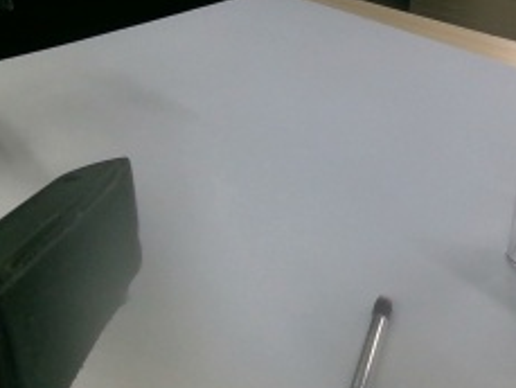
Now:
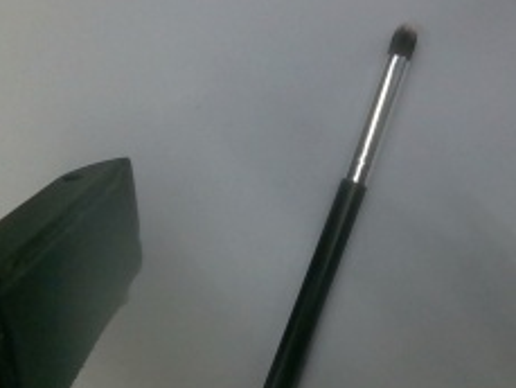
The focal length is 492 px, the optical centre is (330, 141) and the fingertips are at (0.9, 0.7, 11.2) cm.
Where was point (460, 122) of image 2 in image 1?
[433, 364]
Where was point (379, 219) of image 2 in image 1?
out of view
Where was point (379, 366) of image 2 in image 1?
out of view
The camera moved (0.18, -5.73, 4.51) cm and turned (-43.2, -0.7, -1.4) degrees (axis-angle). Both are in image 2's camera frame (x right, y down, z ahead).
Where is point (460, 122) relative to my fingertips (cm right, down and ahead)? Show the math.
In image 1: (433, 364)
Lens distortion: small
Without the rotation = (433, 364) rotated by (43.2, 0.7, 1.4) degrees = (435, -24)
Disparity in y = -24 - 122 = -146 px
Pixels from centre = -24 - 141 = -165 px
Depth = (focal length * move down - pixels from centre * move ahead) / disparity = (492 * (-5.73) - (-165) * 4.51) / (-146) = (-2819.16 - (-744.15)) / (-146) = -2075.01 / (-146) = 14.2 cm
Right of the camera = (x - centre x) * depth / focal length = (460 - 330) * 14.2 / 492 = 3.8 cm
Down from the camera = (y - centre y) * depth / focal length = (122 - 141) * 14.2 / 492 = -0.5 cm
Offset = (right, down, depth) - fingertips = (3.8, -0.5, 14.2) - (0.9, 0.7, 11.2) = (2.9, -1.2, 3.0) cm
If I closed now, would that point be between the fingertips? no
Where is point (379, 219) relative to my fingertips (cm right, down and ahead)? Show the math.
In image 1: out of view, so can't triangulate
Depth by eye: about 13.8 cm
Right of the camera = (x - centre x) * depth / focal length = (379 - 330) * 13.8 / 492 = 1.4 cm
Down from the camera = (y - centre y) * depth / focal length = (219 - 141) * 13.8 / 492 = 2.2 cm
Offset = (right, down, depth) - fingertips = (1.4, 2.2, 13.8) - (0.9, 0.7, 11.2) = (0.5, 1.5, 2.6) cm
If I closed now, would that point be between the fingertips? no
